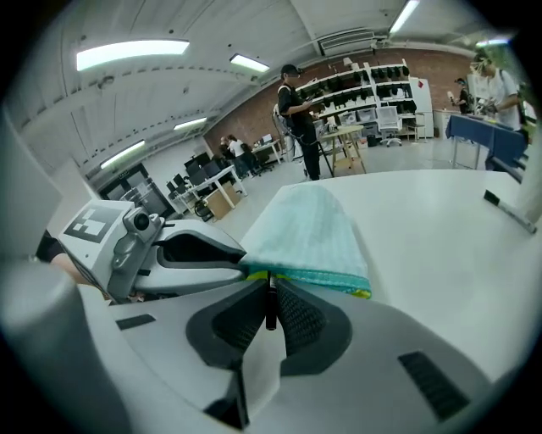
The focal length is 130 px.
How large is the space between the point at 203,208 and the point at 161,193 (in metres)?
3.021

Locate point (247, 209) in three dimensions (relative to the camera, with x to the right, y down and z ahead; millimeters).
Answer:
(-451, -136, 2390)

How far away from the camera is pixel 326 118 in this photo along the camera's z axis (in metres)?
2.733

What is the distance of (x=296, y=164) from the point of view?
11.008 feet

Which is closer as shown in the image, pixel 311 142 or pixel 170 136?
pixel 311 142

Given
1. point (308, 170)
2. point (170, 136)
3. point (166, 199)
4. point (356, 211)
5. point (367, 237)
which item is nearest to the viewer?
point (367, 237)

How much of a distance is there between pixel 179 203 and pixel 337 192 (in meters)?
5.492

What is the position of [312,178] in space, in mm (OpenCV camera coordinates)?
(599, -561, 1782)

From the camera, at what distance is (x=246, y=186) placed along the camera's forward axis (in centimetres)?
365.0

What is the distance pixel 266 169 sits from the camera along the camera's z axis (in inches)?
165.27

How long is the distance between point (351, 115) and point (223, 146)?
395.5 cm

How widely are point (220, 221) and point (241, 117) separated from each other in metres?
3.970

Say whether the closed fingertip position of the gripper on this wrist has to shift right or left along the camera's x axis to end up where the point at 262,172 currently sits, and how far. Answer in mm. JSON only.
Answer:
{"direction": "left", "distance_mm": 285}

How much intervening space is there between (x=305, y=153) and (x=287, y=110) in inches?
23.17

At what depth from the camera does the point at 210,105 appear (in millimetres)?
3270

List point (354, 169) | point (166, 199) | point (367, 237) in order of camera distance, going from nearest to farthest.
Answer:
point (367, 237), point (354, 169), point (166, 199)

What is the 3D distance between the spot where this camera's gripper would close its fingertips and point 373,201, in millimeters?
260

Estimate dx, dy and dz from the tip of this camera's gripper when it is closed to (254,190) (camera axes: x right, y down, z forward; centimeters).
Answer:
(-41.2, -70.4, 297.2)

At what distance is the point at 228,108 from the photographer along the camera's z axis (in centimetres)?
377.0

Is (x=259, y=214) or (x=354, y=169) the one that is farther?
(x=259, y=214)

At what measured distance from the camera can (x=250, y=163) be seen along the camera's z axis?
13.253 feet

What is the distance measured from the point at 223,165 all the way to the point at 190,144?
3.628m

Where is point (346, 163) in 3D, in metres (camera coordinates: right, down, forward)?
(1.066, -0.765, 1.599)

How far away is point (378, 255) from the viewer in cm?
14.6

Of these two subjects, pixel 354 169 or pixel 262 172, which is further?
pixel 262 172

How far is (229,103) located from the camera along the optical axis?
3653 mm
